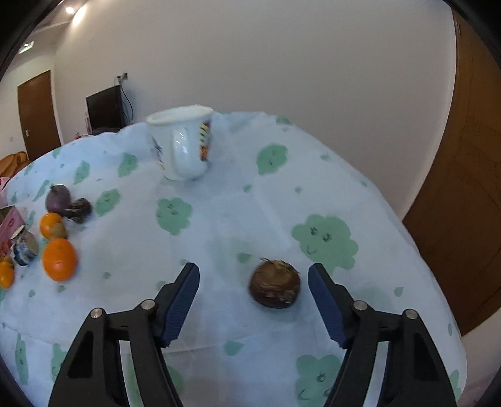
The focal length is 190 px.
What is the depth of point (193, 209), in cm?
21.8
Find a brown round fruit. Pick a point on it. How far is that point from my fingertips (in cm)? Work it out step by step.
Where the fingertips would meet: pixel (254, 268), depth ≈ 12.9 cm
Brown round fruit: pixel (275, 285), depth ≈ 13.0 cm
Ahead = object depth - fingertip depth = 13.0 - 12.9 = 0.1 cm
Right of the fingertips ≈ 1.5 cm
Down from the fingertips ≈ 1.3 cm
Straight-line distance = √(ahead² + right² + down²) = √(0.1² + 1.5² + 1.3²) = 2.0 cm
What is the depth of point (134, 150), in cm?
30.6
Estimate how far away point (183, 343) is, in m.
0.109
